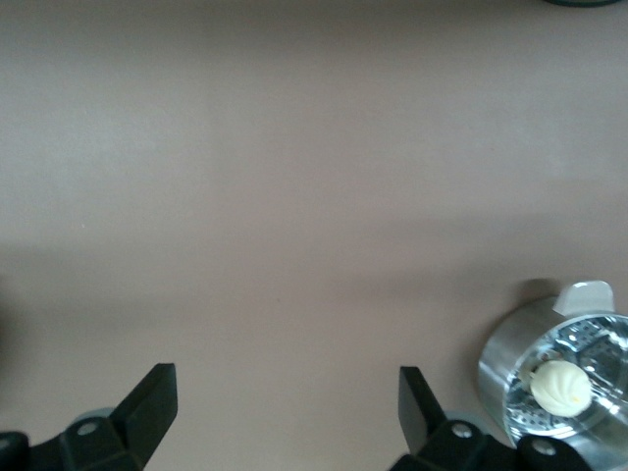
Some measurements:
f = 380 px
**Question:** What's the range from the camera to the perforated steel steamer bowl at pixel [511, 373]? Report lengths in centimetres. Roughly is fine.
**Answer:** 48 cm

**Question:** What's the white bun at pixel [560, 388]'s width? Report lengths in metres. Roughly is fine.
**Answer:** 0.08 m

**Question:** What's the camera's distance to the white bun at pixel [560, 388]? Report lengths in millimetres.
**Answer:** 532 mm

